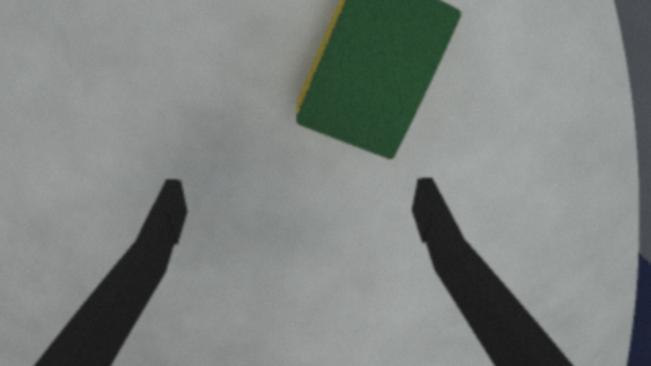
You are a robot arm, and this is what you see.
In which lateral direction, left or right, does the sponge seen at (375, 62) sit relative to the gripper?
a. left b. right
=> b
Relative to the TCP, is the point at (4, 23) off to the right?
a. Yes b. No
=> b
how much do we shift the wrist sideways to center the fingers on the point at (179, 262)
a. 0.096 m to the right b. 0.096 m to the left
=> b
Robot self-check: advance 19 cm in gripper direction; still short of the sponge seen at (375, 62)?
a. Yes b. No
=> b
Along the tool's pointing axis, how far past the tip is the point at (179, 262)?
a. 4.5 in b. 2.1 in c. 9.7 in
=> a
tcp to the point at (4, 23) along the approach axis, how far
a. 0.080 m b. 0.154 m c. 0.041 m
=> b
